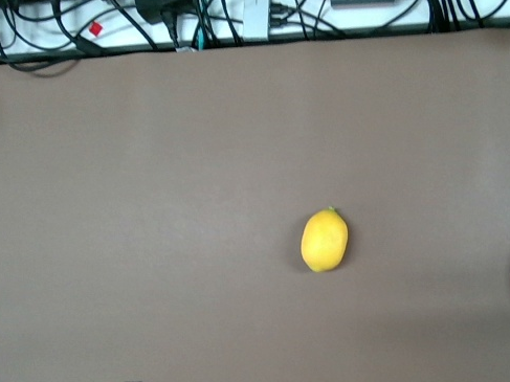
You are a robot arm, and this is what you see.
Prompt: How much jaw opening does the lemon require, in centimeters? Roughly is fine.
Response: roughly 6 centimetres

